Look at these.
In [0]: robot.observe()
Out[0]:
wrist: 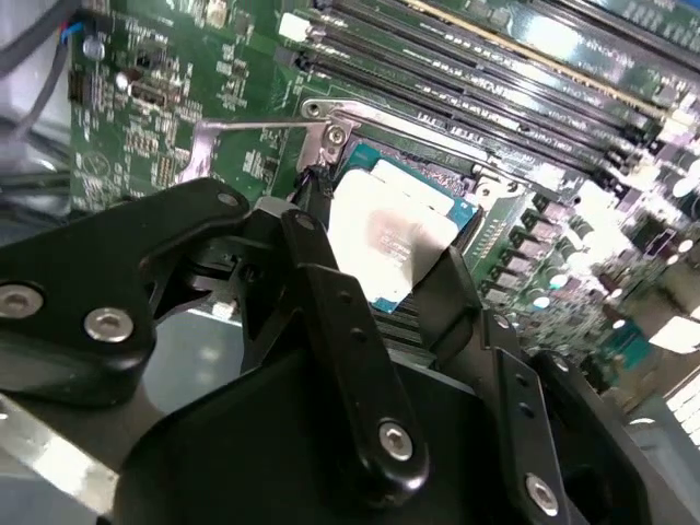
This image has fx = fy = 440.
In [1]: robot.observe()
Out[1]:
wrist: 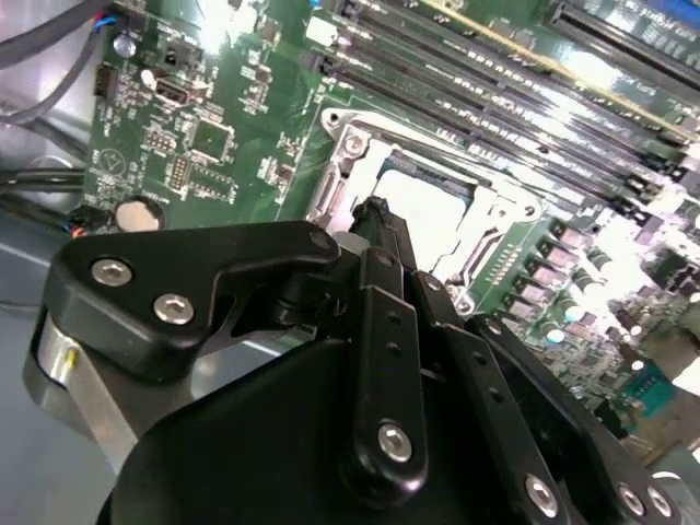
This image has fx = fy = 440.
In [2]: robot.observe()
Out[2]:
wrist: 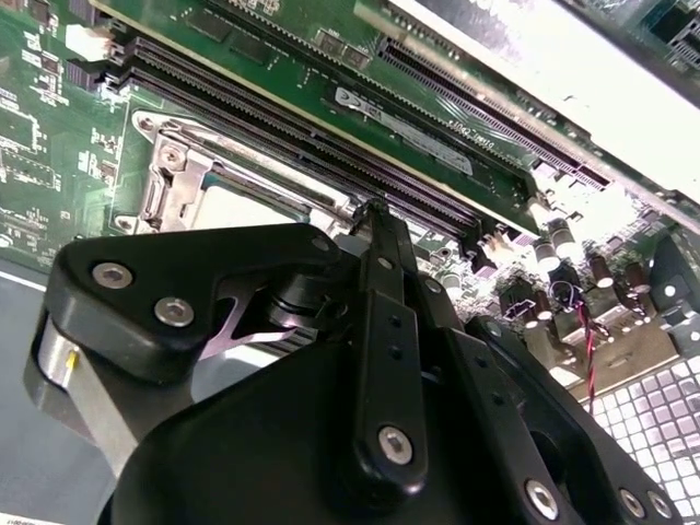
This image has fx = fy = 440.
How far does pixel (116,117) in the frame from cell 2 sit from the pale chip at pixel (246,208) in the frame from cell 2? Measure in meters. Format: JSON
{"estimate_m": 0.056}
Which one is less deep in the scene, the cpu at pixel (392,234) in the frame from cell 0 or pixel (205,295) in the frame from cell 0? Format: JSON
{"estimate": "pixel (205,295) in the frame from cell 0"}
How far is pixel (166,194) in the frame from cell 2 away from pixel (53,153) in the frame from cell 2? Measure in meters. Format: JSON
{"estimate_m": 0.048}
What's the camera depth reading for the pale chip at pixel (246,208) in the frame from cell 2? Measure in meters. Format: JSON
{"estimate_m": 0.169}
